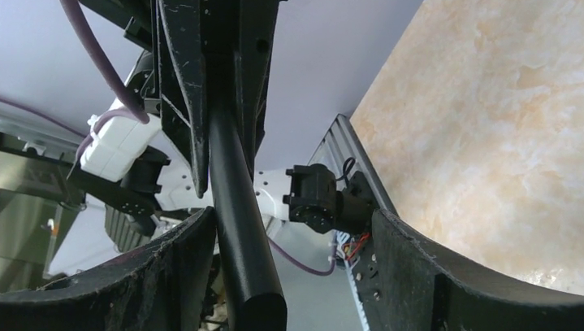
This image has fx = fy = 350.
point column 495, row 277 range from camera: 7.8 cm
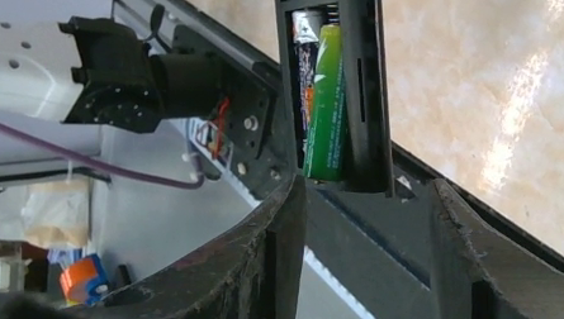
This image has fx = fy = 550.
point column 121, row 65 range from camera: 47.4 cm
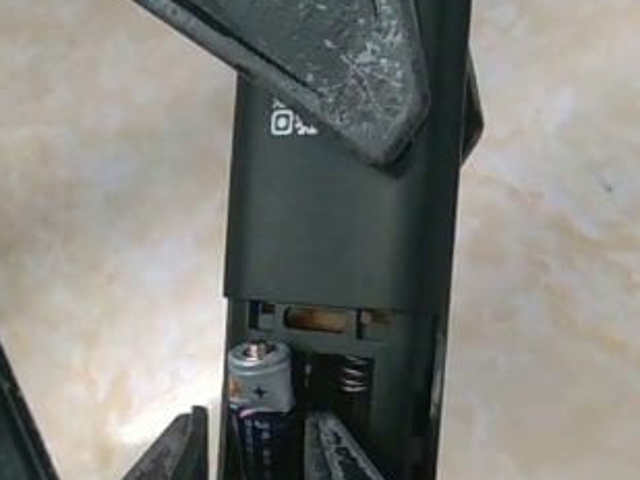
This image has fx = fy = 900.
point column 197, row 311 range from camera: 45.1 cm
